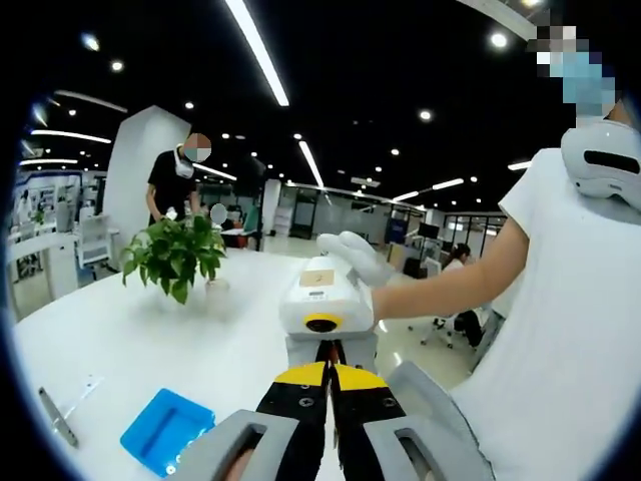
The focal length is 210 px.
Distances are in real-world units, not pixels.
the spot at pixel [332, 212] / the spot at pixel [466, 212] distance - 371.8 centimetres.
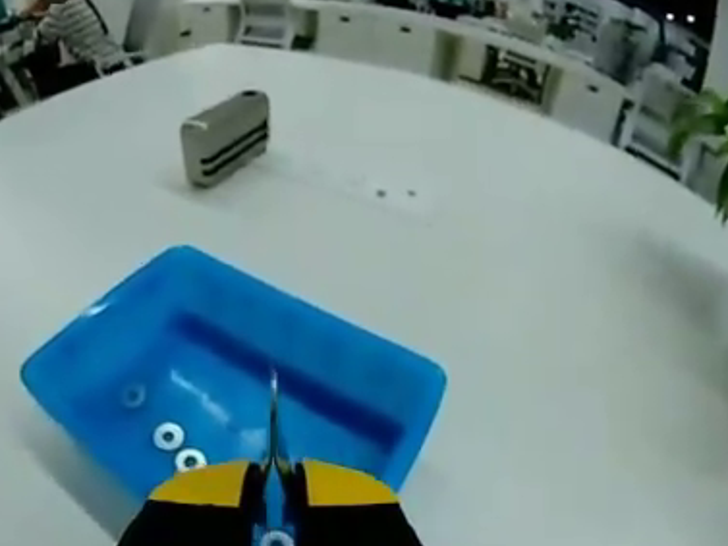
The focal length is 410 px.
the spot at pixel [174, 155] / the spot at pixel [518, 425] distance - 42.3 centimetres.
